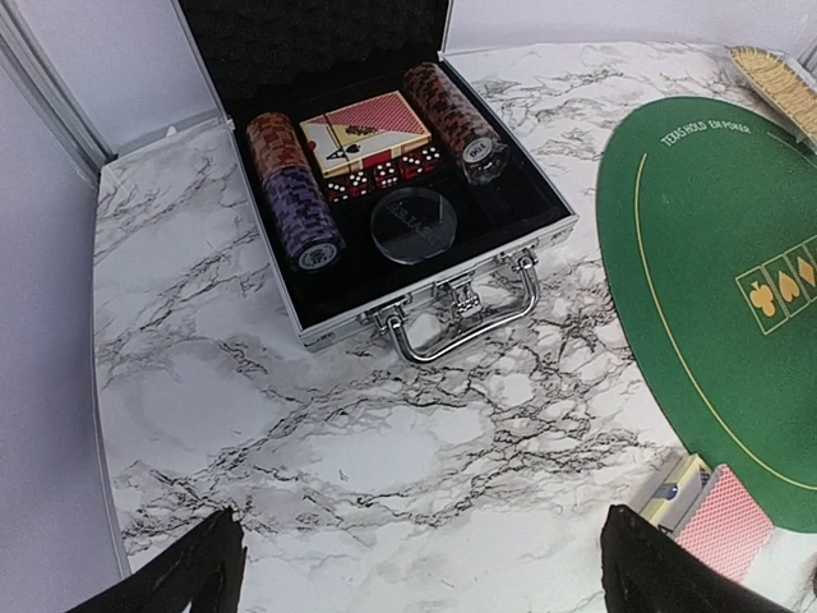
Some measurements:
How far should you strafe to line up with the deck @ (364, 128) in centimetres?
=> left: 4.3
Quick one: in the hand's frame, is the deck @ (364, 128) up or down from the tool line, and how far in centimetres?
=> up: 8.9
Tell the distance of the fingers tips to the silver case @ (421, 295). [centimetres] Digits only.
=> 19.3
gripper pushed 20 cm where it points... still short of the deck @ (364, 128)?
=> Yes
